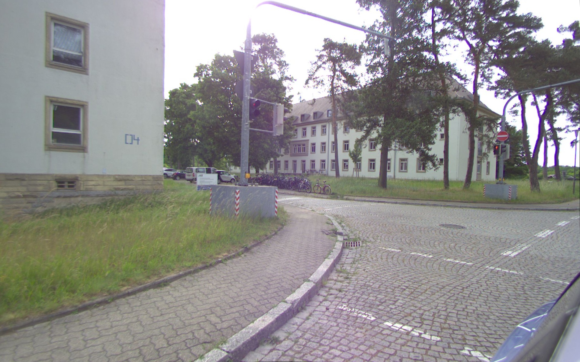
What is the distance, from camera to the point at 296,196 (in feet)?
59.9

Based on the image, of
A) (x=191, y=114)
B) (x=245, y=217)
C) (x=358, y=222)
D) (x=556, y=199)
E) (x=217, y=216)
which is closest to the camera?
(x=217, y=216)

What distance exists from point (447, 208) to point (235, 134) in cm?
1964

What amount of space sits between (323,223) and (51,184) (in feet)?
39.7

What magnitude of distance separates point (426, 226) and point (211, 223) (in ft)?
21.2

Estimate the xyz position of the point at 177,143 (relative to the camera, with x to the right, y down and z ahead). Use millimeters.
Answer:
(-18324, -5481, 50574)

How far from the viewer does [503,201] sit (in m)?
17.3

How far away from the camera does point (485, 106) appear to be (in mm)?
45812

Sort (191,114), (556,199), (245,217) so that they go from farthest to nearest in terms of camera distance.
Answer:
(191,114)
(556,199)
(245,217)

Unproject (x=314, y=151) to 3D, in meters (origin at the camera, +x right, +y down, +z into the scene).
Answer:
(6.02, -5.27, 63.32)

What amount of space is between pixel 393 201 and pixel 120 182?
14359 millimetres

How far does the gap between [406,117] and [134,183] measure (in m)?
17.0

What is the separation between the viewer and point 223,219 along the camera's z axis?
21.0 feet

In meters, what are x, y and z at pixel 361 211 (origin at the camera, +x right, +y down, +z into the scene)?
(3.06, 1.32, 12.11)

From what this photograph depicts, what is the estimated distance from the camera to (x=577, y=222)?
9916mm

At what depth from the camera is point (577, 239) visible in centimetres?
731

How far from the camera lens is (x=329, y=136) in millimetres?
60171

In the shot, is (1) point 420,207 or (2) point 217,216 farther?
(1) point 420,207

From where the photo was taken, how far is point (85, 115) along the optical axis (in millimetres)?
13771

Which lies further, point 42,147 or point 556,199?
point 556,199

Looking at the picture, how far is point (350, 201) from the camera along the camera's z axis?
15.8 m

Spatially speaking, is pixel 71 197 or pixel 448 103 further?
pixel 448 103

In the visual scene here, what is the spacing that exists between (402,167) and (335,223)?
142ft
